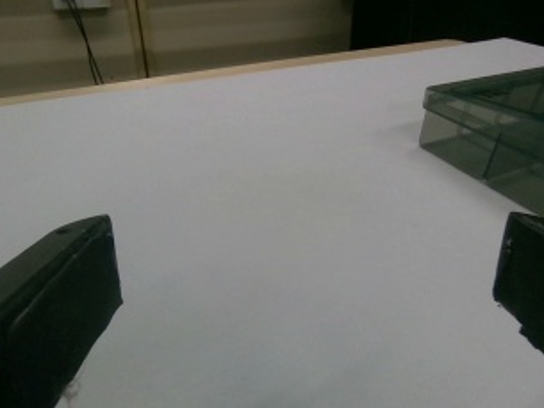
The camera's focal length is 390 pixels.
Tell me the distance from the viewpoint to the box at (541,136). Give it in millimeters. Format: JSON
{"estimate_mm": 223}
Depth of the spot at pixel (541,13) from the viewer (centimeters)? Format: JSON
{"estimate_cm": 99.4}
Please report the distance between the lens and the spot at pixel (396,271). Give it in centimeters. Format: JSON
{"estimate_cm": 19.9}
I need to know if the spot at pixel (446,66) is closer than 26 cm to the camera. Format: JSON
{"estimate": false}
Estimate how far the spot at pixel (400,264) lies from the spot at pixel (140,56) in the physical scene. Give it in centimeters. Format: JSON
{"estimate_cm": 147.1}
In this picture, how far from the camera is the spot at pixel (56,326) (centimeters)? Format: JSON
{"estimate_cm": 6.6}
